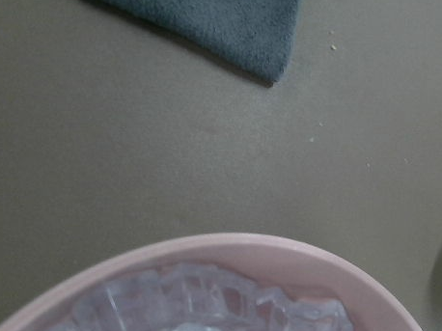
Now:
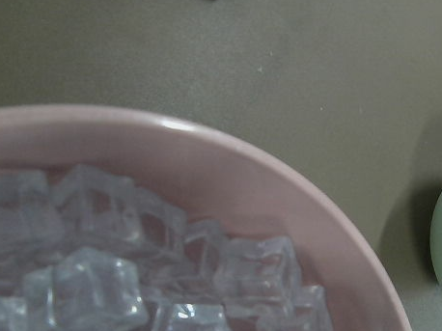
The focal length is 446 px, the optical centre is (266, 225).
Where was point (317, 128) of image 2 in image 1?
[365, 183]
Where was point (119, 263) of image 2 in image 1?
[209, 330]
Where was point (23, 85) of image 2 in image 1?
[127, 183]
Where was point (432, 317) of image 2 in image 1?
out of view
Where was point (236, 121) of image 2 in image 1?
[293, 187]
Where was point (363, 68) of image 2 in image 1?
[405, 121]
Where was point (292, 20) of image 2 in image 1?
[338, 91]
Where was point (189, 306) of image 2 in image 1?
out of view
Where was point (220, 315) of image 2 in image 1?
out of view
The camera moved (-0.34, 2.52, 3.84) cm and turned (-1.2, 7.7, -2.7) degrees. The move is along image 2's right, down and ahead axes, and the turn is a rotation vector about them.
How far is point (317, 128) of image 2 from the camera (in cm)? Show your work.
Match in image 1: (365, 183)
Lens distortion: small
Corrected for the turn = (365, 183) rotated by (1.2, -7.7, 2.7) degrees = (306, 178)
Parallax in y = 178 − 128 = 50 px
Pixels from centre = 178 − 225 = -47 px
Depth = (focal length × move down − pixels from centre × move ahead) ÷ parallax = (446 × 2.52 − (-47) × 3.84) ÷ 50 = (1123.92 − (-180.48)) ÷ 50 = 1304.4 ÷ 50 = 26.1 cm
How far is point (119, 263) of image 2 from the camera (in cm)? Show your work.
Match in image 1: (209, 330)
Lens distortion: small
Corrected for the turn = (209, 330) rotated by (1.2, -7.7, 2.7) degrees = (142, 319)
Parallax in y = 319 − 263 = 56 px
Pixels from centre = 319 − 225 = 94 px
Depth = (focal length × move down − pixels from centre × move ahead) ÷ parallax = (446 × 2.52 − 94 × 3.84) ÷ 56 = (1123.92 − 360.96) ÷ 56 = 762.96 ÷ 56 = 13.6 cm
